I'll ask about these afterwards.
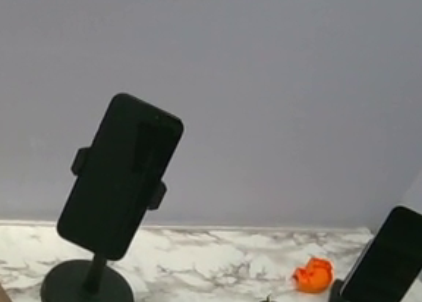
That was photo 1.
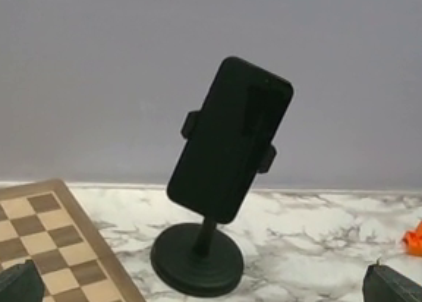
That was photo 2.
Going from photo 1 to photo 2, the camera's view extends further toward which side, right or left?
Left.
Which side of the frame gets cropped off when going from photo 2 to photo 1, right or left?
Left.
